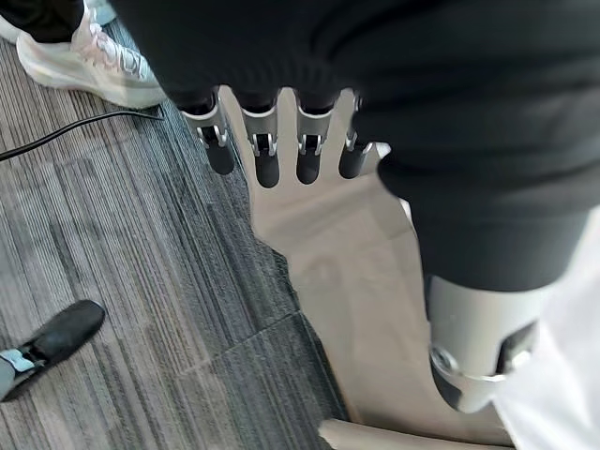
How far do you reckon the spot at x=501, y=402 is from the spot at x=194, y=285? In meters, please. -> Taking depth into account, the spot at x=501, y=402 and the spot at x=194, y=285 are 0.551 m apart.
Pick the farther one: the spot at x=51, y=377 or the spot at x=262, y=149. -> Between the spot at x=51, y=377 and the spot at x=262, y=149, the object deeper in the scene is the spot at x=51, y=377.
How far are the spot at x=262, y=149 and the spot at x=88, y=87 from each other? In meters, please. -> The direct distance between the spot at x=262, y=149 and the spot at x=88, y=87 works out to 0.636 m.
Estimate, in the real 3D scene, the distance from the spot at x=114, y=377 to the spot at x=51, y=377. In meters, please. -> The direct distance between the spot at x=114, y=377 and the spot at x=51, y=377 works out to 0.100 m.
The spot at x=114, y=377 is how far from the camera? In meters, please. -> In camera coordinates, the spot at x=114, y=377 has a depth of 0.538 m.
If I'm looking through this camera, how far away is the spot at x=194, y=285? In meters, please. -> From the viewpoint of this photo, the spot at x=194, y=285 is 0.609 m away.
